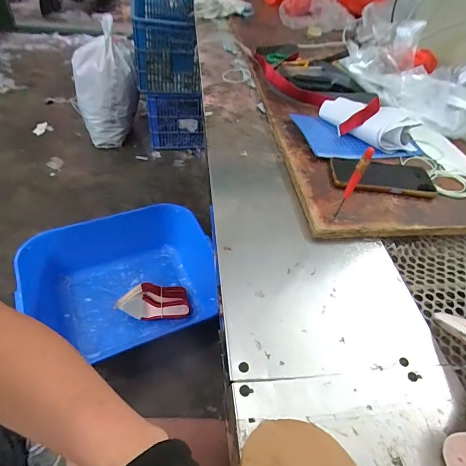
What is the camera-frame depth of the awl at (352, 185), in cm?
43.1
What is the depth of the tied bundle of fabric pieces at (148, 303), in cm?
114.0
